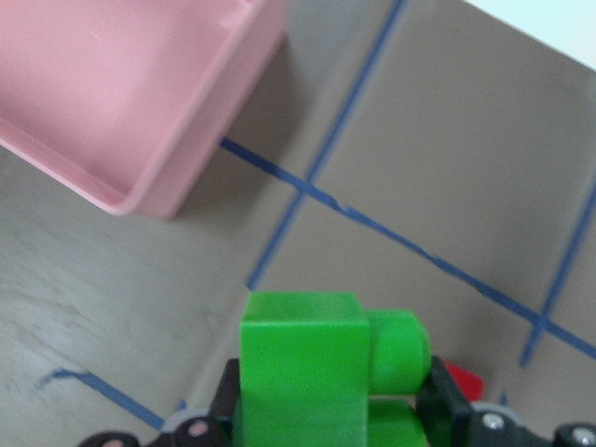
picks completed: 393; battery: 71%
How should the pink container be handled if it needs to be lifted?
Grip it gently by its rim
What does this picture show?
A gripper holds bright green block-like pieces above a greyish surface marked with blue lines, with a pink container at the upper left and a small red object partly hidden near the gripper.
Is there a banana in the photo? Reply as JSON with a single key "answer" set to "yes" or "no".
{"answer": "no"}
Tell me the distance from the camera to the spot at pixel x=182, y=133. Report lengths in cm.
29.2
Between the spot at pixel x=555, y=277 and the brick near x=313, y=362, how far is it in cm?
33.9
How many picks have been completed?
393 picks
